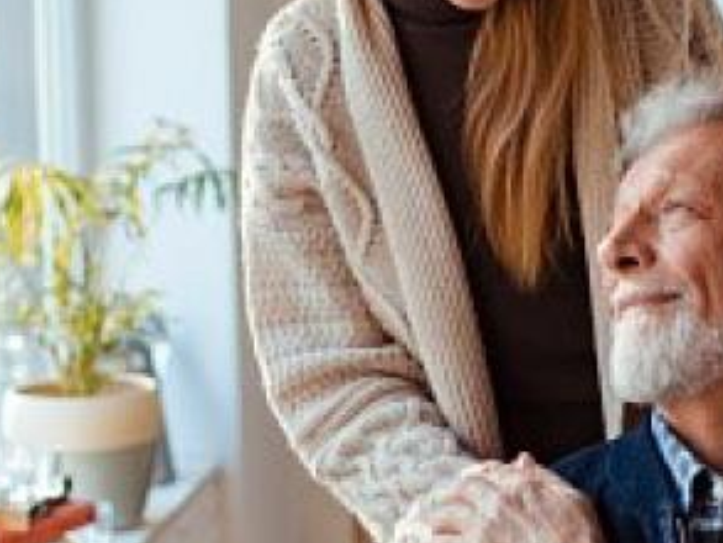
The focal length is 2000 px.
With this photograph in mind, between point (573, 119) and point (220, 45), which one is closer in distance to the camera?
point (573, 119)

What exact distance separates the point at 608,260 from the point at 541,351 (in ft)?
0.90

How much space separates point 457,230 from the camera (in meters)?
1.77

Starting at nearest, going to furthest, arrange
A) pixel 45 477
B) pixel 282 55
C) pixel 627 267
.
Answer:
1. pixel 627 267
2. pixel 282 55
3. pixel 45 477

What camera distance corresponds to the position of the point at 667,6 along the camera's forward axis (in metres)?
1.78

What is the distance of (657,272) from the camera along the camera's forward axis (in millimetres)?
1493

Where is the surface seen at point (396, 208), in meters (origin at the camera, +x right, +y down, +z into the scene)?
(0.03, -0.05, 1.74)

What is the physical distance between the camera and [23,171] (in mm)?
2604

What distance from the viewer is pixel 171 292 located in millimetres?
3093

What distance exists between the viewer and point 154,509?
9.19 feet

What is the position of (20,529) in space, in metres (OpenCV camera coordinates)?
(-0.39, 0.30, 2.39)

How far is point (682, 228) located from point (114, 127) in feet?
5.67

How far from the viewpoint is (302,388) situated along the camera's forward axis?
179 cm

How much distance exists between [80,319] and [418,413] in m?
1.01

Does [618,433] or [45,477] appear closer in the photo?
[618,433]

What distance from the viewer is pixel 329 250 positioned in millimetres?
1808

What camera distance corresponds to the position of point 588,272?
5.72 feet

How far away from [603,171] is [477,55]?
0.15 metres

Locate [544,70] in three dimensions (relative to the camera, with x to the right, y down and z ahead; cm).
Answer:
(16, -17, 171)

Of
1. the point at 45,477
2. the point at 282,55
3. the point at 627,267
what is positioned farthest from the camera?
the point at 45,477

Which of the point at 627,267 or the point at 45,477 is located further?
the point at 45,477

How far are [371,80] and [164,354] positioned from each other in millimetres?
1424

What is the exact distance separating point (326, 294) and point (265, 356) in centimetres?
8
